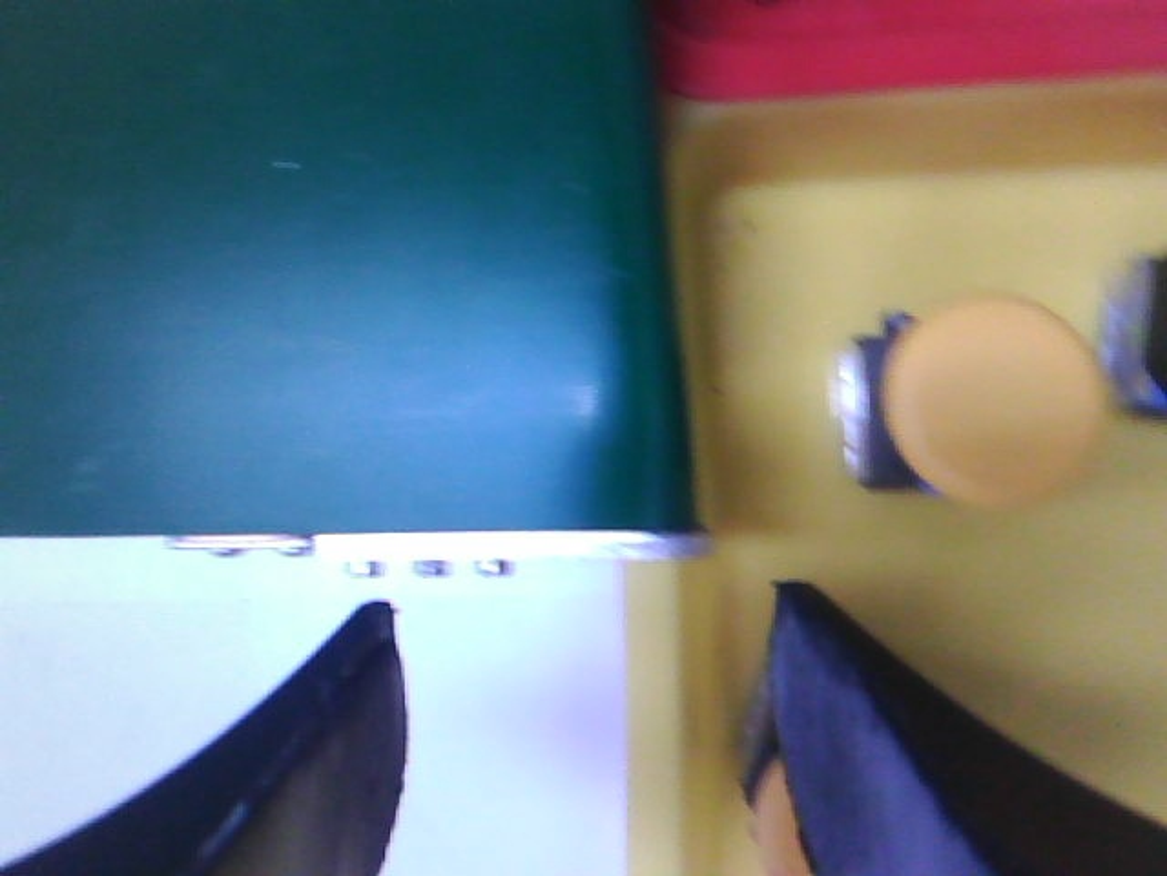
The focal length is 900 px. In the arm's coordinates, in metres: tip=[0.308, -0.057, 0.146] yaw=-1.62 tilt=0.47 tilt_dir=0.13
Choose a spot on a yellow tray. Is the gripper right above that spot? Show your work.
Yellow tray: at (825, 214)
Where the gripper would land: (637, 591)
Gap right in the image: about 0.052 m
Gap up in the image: about 0.098 m
Image right, in the arm's axes = (cos(yaw), sin(yaw)) = (cos(-1.62), sin(-1.62)) = (-0.049, -0.999)
Image up, in the arm's axes = (-sin(yaw), cos(yaw)) = (0.999, -0.049)
Move = gap right * image right + gap up * image up = 0.052 * (-0.049, -0.999) + 0.098 * (0.999, -0.049) = (0.095, -0.057) m
New position = tip + move = (0.308, -0.057) + (0.095, -0.057) = (0.403, -0.114) m
Length of the move = sqrt(0.095^2 + (-0.057)^2) = 0.111 m
Lined up (within 0.02 m)? 0.111 >= 0.02, so no
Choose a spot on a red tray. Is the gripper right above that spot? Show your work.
Red tray: at (726, 50)
Where the gripper would land: (637, 591)
Gap right in the image: about 0.026 m
Gap up in the image: about 0.129 m
Image right, in the arm's axes = (cos(yaw), sin(yaw)) = (cos(-1.62), sin(-1.62)) = (-0.049, -0.999)
Image up, in the arm's axes = (-sin(yaw), cos(yaw)) = (0.999, -0.049)
Move = gap right * image right + gap up * image up = 0.026 * (-0.049, -0.999) + 0.129 * (0.999, -0.049) = (0.128, -0.032) m
New position = tip + move = (0.308, -0.057) + (0.128, -0.032) = (0.436, -0.089) m
Length of the move = sqrt(0.128^2 + (-0.032)^2) = 0.132 m
Lined up (within 0.02 m)? 0.132 >= 0.02, so no
